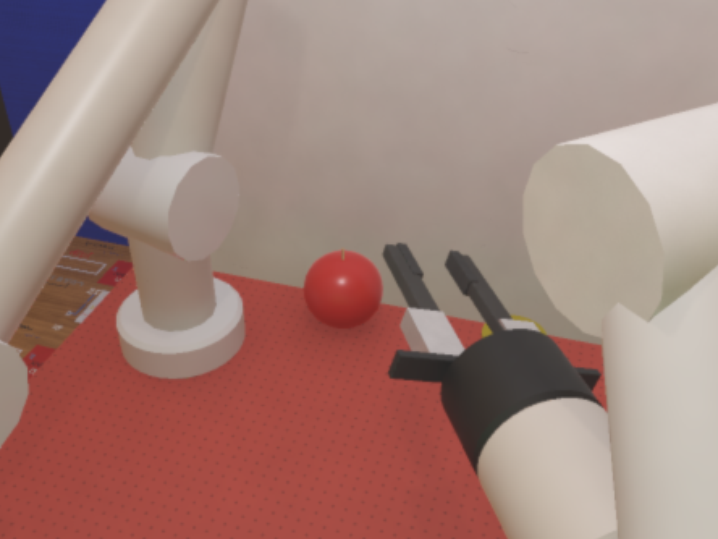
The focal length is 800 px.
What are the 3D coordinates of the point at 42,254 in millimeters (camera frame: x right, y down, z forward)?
(-190, -9, 469)

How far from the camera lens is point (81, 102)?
48.3cm

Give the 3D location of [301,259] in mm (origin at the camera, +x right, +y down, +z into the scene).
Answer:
(-63, -11, 868)

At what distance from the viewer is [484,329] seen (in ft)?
2.22

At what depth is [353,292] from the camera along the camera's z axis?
0.67 metres

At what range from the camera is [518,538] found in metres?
0.36

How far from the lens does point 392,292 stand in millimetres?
856

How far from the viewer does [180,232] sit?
1.876ft

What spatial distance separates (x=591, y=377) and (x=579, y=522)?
0.487ft

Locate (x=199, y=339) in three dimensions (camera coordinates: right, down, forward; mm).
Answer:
(-129, 56, 640)

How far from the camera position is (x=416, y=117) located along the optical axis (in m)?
0.73

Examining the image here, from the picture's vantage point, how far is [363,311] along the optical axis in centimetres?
67.6

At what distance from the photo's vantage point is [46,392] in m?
0.64

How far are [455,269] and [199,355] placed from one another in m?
0.23
